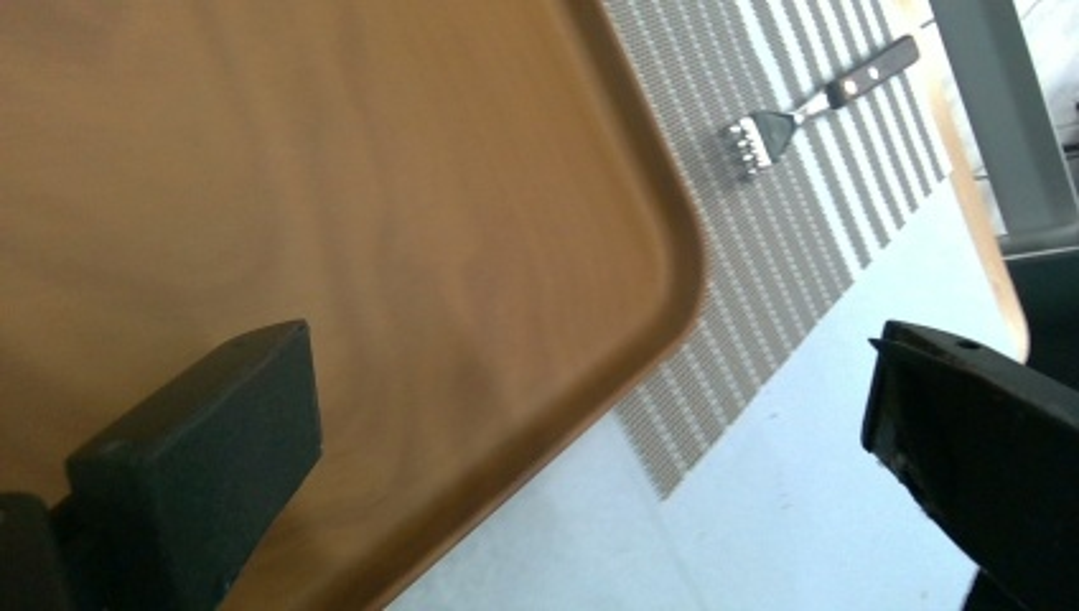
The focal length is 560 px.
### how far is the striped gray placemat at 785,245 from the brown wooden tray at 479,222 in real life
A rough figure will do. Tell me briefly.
0.14 m

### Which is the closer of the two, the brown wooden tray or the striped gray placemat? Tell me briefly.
The brown wooden tray is in front.

